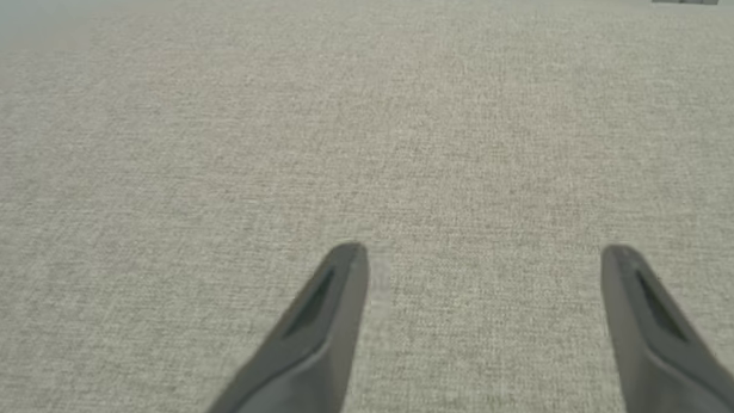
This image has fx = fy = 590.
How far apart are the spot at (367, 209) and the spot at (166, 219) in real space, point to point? 0.072 m
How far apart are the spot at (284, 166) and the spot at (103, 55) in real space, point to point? 0.166 m
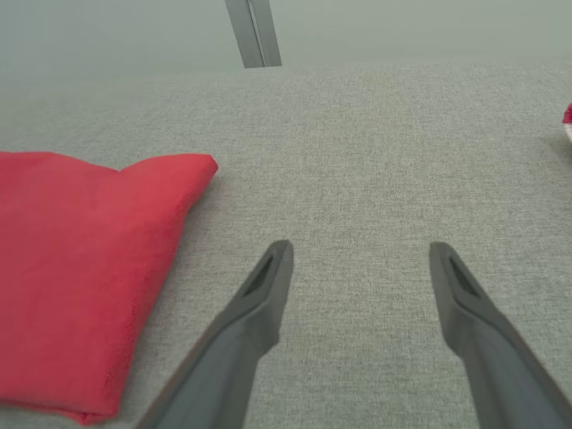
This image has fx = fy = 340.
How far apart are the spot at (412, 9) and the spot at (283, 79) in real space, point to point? 0.389 m
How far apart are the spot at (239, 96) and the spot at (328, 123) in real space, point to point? 0.103 m
